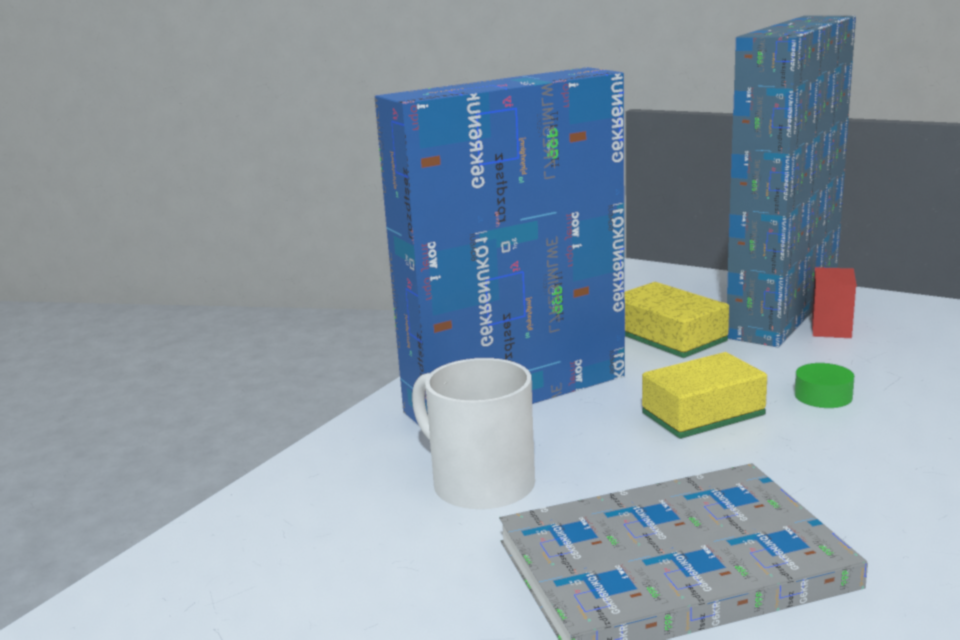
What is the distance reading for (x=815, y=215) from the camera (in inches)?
41.41

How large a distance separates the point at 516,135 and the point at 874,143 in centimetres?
60.2

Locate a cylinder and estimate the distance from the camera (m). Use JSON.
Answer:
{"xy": [824, 385], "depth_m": 0.881}

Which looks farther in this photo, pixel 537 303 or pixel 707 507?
pixel 537 303

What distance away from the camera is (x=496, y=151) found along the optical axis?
832mm

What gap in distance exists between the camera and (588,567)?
65.3 cm

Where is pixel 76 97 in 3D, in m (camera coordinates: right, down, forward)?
(-1.418, -0.782, 3.575)

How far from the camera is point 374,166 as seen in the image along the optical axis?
11.274 feet

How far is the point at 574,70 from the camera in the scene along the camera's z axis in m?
0.898

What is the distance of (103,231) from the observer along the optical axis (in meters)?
3.749

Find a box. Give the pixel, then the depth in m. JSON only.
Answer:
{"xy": [786, 170], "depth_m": 0.953}

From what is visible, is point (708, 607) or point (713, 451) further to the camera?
point (713, 451)

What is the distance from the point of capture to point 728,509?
708mm

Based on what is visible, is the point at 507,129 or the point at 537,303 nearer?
the point at 507,129

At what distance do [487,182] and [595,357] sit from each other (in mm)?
211

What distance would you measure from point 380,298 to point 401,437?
2.751 meters

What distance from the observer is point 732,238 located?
1.006 meters

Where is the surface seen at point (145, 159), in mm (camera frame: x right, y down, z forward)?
(-1186, -569, 3606)

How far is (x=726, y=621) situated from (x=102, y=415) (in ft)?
8.584
